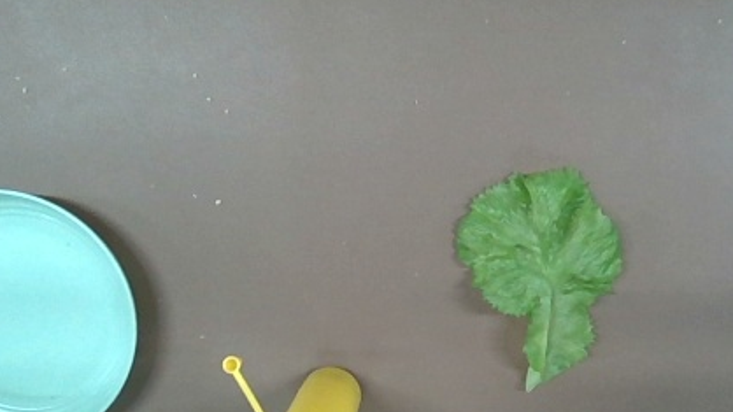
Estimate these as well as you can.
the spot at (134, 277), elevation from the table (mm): 0
